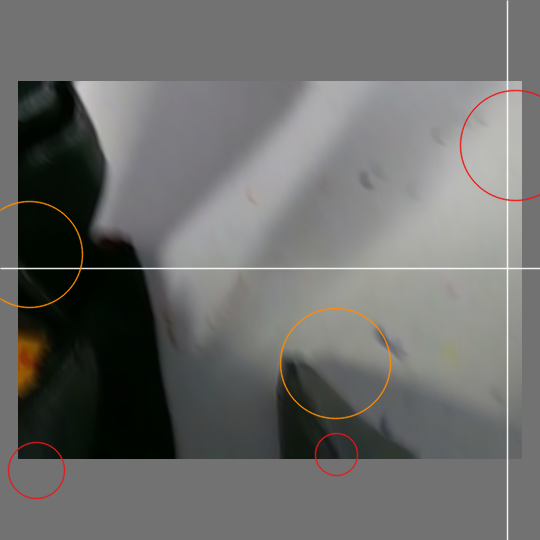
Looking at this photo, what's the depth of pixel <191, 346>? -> I'd estimate 16.9 centimetres.
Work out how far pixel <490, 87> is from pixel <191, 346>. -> My estimate is 8.2 centimetres.
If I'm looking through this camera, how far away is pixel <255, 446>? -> Looks like 15.7 centimetres.
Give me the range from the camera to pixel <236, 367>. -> Its depth is about 16.3 centimetres.
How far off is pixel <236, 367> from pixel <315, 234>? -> Roughly 3.3 centimetres in a straight line.
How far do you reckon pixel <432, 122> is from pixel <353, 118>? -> The distance is about 1.7 centimetres.
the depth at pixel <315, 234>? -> Pixel <315, 234> sits about 15.9 centimetres away.
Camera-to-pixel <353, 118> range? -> It's roughly 16.0 centimetres from the lens.
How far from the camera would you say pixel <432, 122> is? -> Somewhere near 15.1 centimetres.
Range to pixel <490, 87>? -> Its depth is about 14.7 centimetres.
